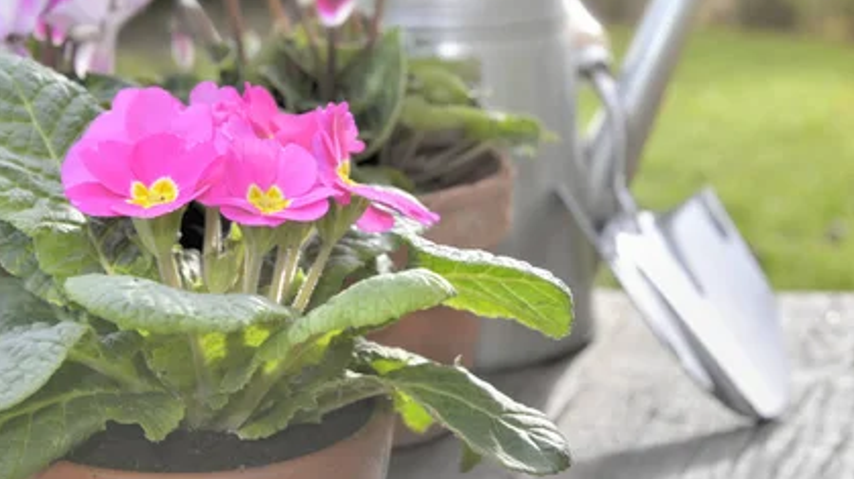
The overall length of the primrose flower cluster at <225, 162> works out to 4.1 inches.
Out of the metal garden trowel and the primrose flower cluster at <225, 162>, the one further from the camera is the metal garden trowel.
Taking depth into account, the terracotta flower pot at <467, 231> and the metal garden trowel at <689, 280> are 5.8 inches apart.
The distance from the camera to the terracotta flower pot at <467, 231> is 30.7 inches.
